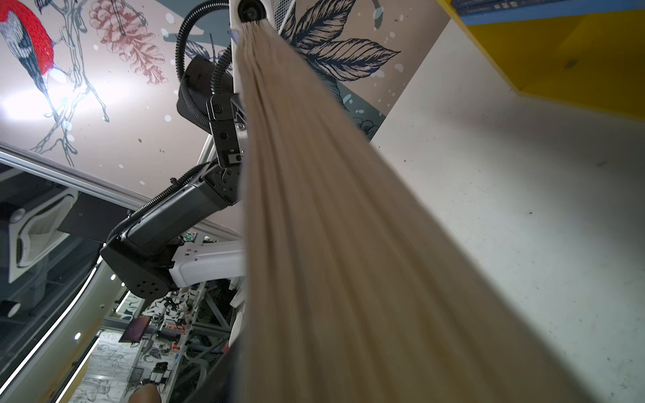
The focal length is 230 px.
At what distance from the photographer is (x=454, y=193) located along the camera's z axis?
0.337m

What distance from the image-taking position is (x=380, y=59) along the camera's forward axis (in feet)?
1.977

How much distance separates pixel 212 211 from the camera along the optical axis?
13.02 inches

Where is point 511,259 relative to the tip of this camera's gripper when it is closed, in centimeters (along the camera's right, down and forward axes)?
(20.7, 1.1, 15.1)

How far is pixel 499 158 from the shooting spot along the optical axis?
0.983 ft

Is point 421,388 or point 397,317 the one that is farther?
point 397,317

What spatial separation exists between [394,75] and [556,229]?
1.741 ft

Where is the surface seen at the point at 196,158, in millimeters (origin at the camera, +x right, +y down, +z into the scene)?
(-357, -107, 649)

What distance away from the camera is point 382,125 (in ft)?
1.962

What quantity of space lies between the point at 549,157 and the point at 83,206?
1.106 meters

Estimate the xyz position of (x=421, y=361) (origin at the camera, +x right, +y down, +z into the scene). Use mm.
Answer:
(44, 67, 99)

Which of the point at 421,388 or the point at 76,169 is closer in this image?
the point at 421,388

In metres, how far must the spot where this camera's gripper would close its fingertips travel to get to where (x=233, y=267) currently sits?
0.349

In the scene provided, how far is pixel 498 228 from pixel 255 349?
11.73 inches

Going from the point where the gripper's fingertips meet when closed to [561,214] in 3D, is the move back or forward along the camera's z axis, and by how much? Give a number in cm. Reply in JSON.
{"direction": "forward", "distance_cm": 13.0}

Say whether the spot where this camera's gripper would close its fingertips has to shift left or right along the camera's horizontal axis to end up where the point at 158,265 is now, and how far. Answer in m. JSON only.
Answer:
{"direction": "left", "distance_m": 0.264}

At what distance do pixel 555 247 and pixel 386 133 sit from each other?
404mm

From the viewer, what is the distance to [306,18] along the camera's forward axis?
0.541 m

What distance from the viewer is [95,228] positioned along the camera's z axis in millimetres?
719

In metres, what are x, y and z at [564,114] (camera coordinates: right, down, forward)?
(0.274, -0.088, 0.256)

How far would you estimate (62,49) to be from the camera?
0.502 metres

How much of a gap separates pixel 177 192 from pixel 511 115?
1.561 feet

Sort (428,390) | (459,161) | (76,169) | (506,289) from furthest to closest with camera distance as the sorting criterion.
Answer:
1. (76,169)
2. (459,161)
3. (506,289)
4. (428,390)

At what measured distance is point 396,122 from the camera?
1.796ft

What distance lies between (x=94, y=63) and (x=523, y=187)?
0.846 metres

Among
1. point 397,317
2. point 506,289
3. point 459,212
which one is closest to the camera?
point 397,317

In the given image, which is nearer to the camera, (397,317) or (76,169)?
(397,317)
